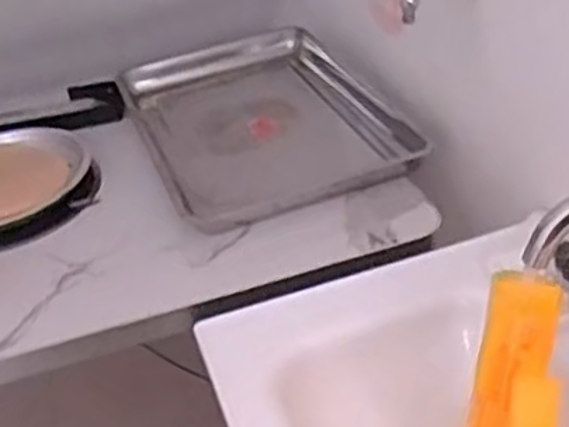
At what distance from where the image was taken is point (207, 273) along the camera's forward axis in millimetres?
1048

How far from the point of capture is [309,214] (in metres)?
1.144

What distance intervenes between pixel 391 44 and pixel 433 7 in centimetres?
10.6

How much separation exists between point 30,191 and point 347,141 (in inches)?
20.01

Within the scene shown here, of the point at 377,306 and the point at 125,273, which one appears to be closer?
the point at 377,306

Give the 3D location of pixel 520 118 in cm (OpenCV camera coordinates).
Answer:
(32.6, -13.1, 110.2)

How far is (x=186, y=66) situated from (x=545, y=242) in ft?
3.439

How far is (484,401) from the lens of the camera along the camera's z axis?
742 mm

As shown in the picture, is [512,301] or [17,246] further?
[17,246]

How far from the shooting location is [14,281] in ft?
3.526

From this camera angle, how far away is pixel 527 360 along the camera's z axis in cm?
70.2

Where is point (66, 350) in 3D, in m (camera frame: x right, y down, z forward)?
(-0.281, 0.177, 1.034)

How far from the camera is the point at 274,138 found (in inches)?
53.14

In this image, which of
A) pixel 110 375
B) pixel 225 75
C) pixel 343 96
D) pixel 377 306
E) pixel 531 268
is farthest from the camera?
pixel 110 375

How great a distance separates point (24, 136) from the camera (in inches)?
54.60

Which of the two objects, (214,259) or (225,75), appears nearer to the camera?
(214,259)

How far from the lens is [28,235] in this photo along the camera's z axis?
1164mm

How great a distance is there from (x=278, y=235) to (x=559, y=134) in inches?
15.54

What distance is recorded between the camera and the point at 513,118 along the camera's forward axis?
3.649 ft

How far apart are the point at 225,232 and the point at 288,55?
1.880ft

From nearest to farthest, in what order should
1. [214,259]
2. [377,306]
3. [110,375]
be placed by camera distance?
1. [377,306]
2. [214,259]
3. [110,375]

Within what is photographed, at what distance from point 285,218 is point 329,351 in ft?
0.893

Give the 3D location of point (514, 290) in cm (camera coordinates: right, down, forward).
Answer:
(20.4, 6.8, 70.7)
